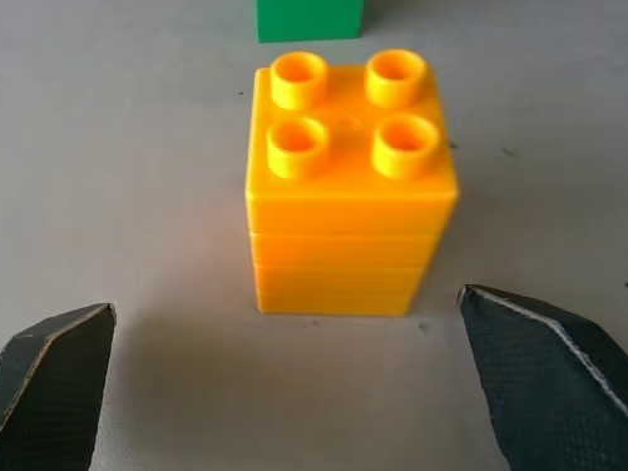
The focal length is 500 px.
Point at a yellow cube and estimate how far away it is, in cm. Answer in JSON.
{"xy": [350, 188], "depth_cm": 7.5}
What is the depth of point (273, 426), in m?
0.094
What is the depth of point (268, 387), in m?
0.098
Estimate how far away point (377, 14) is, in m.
0.150
